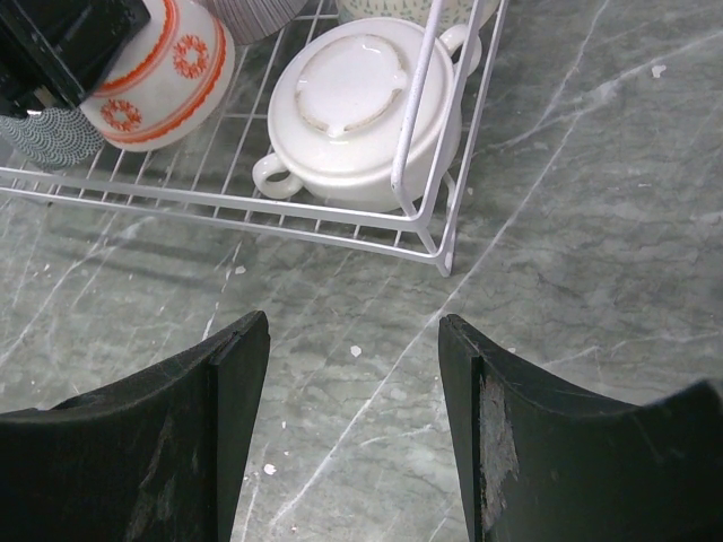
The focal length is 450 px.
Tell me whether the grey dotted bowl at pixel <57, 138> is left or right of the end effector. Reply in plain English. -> The grey dotted bowl at pixel <57, 138> lies to the gripper's left.
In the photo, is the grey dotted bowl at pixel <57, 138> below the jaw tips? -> No.
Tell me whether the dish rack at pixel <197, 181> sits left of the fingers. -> yes
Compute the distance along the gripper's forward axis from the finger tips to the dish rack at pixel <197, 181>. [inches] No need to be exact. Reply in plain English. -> Along where the gripper points, the separation between its tips and the dish rack at pixel <197, 181> is 8 in.
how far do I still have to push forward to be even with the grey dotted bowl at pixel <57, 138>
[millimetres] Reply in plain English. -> The approach-axis offset between the TCP and the grey dotted bowl at pixel <57, 138> is 185 mm.
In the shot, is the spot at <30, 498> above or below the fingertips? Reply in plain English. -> The spot at <30, 498> appears below the fingertips in the shot.
